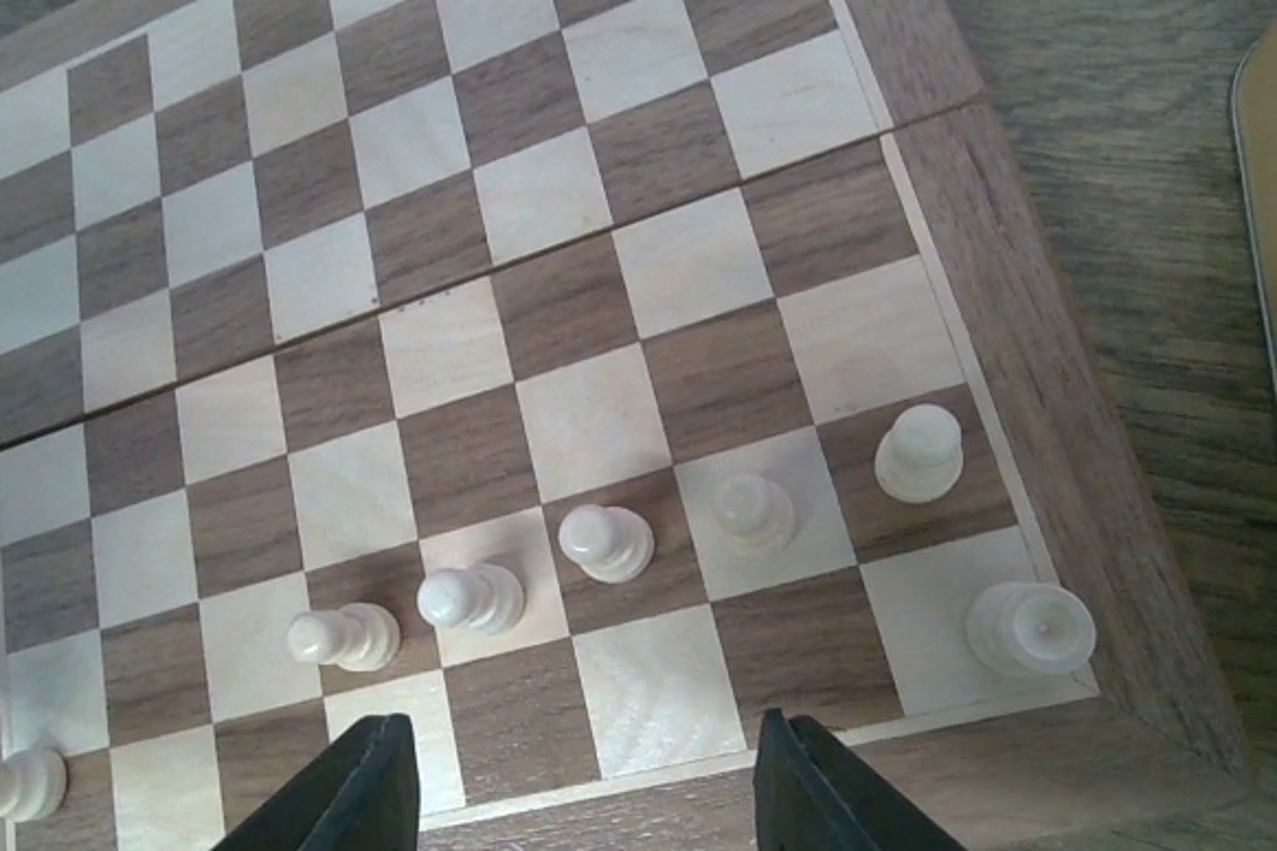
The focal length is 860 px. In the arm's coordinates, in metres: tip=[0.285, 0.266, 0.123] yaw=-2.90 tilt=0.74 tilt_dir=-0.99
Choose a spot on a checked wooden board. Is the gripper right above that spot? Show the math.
Checked wooden board: pixel (371, 253)
Going straight down, the gripper lands at: (702, 731)
Gap right in the image: about -0.080 m
Gap up in the image: about 0.115 m
Image right, in the arm's axes = (cos(yaw), sin(yaw)) = (cos(-2.90), sin(-2.90)) = (-0.971, -0.239)
Image up, in the arm's axes = (-sin(yaw), cos(yaw)) = (0.239, -0.971)
Move = gap right * image right + gap up * image up = -0.080 * (-0.971, -0.239) + 0.115 * (0.239, -0.971) = (0.105, -0.093) m
Target = tip + move = (0.285, 0.266) + (0.105, -0.093) = (0.390, 0.173) m
Length of the move = sqrt(0.105^2 + (-0.093)^2) = 0.140 m
Lined up (within 0.02 m)? 0.140 >= 0.02, so no
